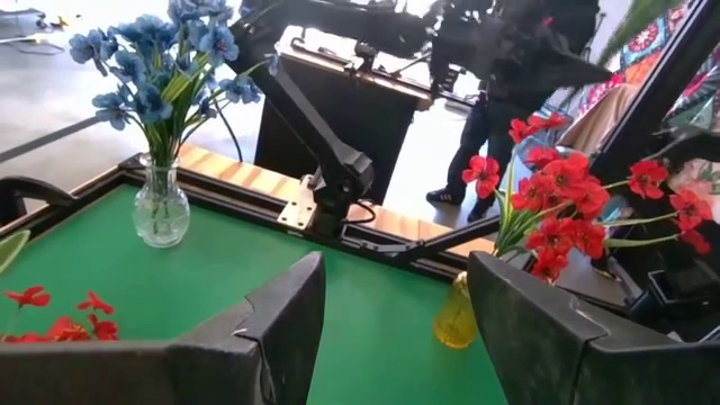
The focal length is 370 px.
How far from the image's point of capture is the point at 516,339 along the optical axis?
7.7 centimetres

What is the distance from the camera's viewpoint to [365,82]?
1667 mm

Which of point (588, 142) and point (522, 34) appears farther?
point (588, 142)

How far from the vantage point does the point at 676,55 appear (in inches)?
16.69

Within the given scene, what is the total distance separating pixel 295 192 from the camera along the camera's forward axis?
73.8 cm

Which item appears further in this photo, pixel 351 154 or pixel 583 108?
pixel 583 108

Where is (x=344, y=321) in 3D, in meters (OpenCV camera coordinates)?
(-0.027, 0.163, 0.514)

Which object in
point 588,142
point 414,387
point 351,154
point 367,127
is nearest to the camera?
point 414,387

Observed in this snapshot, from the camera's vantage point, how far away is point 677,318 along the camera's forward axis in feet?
1.99

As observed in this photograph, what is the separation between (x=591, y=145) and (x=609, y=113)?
0.28 m

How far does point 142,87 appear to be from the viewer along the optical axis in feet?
1.16

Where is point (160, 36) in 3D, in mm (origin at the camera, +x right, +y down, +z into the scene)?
(-212, -177, 376)

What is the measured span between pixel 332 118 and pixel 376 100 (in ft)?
0.76

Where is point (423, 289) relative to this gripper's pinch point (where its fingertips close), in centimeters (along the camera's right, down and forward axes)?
(9.0, 12.1, 50.2)

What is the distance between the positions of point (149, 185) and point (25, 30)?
3.89m

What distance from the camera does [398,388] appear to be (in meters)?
0.45

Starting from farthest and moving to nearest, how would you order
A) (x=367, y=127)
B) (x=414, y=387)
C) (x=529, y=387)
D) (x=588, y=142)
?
(x=588, y=142)
(x=367, y=127)
(x=414, y=387)
(x=529, y=387)

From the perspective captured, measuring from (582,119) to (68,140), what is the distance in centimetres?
337.3

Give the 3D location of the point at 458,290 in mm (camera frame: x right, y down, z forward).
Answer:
(129, 116, 496)

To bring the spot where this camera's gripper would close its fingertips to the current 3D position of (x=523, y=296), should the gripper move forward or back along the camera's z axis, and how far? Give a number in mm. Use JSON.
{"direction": "back", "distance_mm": 35}

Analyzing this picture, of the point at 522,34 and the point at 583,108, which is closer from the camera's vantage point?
the point at 522,34

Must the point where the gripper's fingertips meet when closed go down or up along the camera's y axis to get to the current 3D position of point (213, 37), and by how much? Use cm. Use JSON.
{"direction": "up", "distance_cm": 17.6}

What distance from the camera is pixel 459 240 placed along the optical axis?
0.60 metres

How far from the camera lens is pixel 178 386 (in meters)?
0.04

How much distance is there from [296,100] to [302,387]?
1.663 feet

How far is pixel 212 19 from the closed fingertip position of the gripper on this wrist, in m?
0.35

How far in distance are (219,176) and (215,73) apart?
385 millimetres
